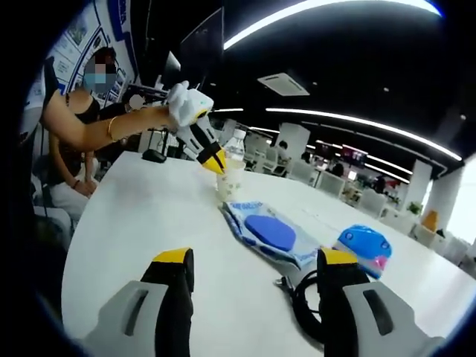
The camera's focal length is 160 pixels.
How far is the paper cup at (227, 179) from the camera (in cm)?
38.4
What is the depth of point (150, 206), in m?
0.240
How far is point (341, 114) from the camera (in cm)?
350.8
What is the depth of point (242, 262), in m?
0.196
